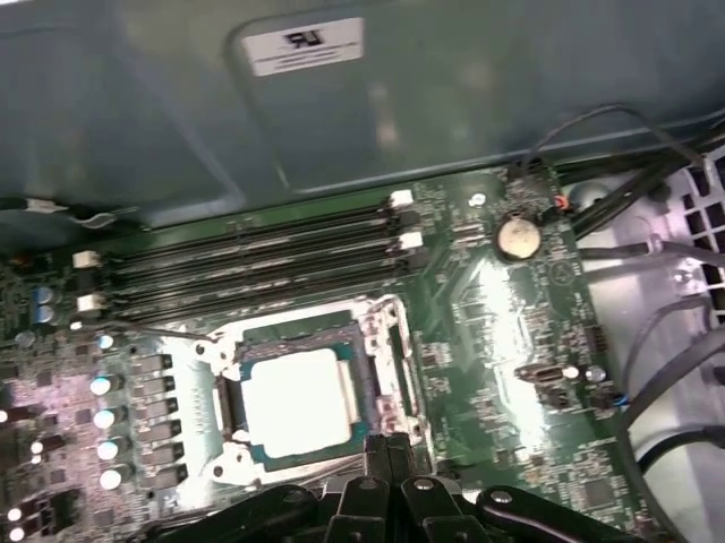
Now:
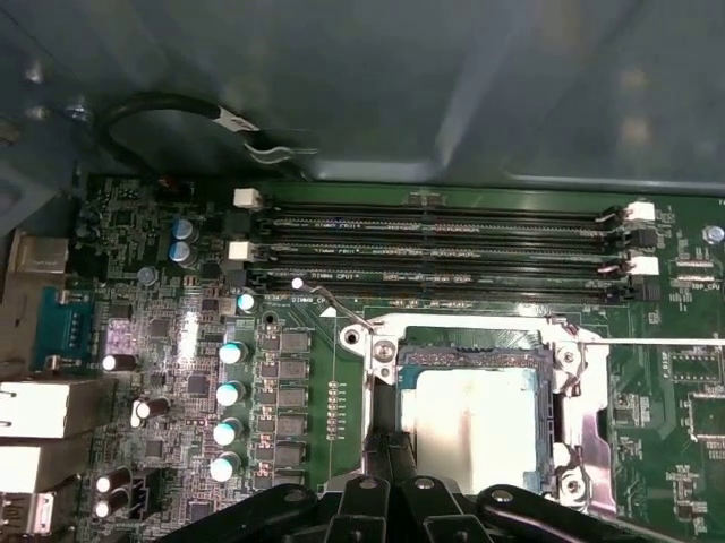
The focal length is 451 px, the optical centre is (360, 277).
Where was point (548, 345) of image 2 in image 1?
[358, 319]
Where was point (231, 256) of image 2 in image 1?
[81, 308]
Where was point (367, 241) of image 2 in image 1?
[199, 270]
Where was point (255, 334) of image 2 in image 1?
[123, 365]
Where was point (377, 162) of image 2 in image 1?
[190, 205]
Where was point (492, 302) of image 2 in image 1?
[308, 295]
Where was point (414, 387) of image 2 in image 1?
[249, 378]
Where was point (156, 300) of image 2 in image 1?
[37, 357]
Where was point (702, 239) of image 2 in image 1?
[469, 206]
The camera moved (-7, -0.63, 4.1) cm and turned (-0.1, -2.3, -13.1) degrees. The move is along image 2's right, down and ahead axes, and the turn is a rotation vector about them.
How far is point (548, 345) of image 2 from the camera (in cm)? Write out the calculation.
In image 1: (358, 319)
Lens distortion: small
With the camera's turn undone = (358, 319) rotated by (0.1, 2.3, 13.1) degrees = (367, 319)
Disparity in x = 367 - 548 = -181 px
Pixels from centre = 367 - 360 = 7 px
Depth = (focal length * move right - pixels from centre * move ahead) / disparity = (451 * (-7) - 7 * 4.1) / (-181) = (-3157 - 28.7) / (-181) = -3185.7 / (-181) = 17.6 cm
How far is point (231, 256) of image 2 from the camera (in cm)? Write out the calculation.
In image 1: (81, 308)
Lens distortion: small
With the camera's turn undone = (81, 308) rotated by (0.1, 2.3, 13.1) degrees = (106, 246)
Disparity in x = 106 - 231 = -125 px
Pixels from centre = 106 - 360 = -254 px
Depth = (focal length * move right - pixels from centre * move ahead) / disparity = (451 * (-7) - (-254) * 4.1) / (-125) = (-3157 - (-1041.4)) / (-125) = -2115.6 / (-125) = 16.9 cm
